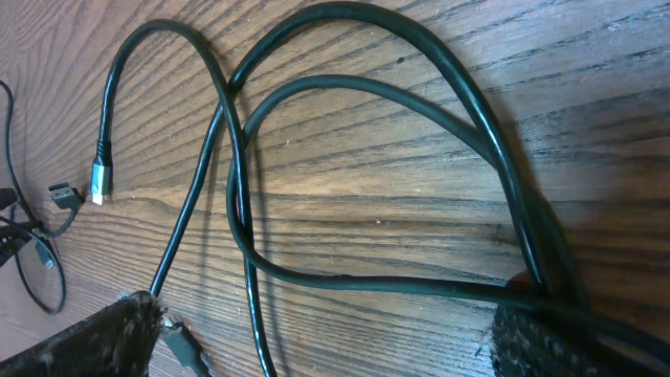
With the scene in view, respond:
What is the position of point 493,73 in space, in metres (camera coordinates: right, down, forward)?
(0.042, -0.030, 0.088)

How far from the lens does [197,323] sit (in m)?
0.194

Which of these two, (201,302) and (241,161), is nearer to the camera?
(241,161)

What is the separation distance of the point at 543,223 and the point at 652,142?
0.091 ft

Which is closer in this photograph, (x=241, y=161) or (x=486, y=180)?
(x=486, y=180)

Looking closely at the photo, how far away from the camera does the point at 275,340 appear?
15.7 cm

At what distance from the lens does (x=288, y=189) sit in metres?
0.136

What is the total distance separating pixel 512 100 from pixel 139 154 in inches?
7.69

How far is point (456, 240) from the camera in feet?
0.332

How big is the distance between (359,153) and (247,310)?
101 millimetres

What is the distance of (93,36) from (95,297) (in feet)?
0.674

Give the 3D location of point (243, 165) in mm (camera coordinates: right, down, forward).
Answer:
(-37, -9, 141)

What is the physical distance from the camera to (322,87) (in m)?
0.119

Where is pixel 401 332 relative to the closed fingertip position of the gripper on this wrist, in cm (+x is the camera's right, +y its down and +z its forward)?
(2.4, 1.6, 2.3)

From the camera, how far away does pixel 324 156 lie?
0.405 ft

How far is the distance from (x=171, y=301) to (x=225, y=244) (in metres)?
0.075

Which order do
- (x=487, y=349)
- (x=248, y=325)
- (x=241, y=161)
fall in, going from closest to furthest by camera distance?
(x=487, y=349)
(x=241, y=161)
(x=248, y=325)

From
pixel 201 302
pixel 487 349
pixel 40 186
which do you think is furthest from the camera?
pixel 40 186

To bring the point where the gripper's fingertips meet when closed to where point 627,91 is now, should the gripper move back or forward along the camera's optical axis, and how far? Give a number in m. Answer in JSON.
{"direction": "back", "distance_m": 0.021}

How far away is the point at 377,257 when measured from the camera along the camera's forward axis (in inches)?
4.64

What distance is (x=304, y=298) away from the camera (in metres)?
0.141

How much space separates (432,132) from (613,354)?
6.4 cm

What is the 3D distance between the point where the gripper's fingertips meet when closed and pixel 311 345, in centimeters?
5.9

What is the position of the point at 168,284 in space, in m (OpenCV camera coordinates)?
(-0.100, 0.059, 0.205)

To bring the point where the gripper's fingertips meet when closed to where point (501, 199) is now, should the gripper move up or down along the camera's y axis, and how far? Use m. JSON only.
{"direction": "up", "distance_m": 0.031}

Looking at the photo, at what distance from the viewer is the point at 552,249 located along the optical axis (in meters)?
0.086
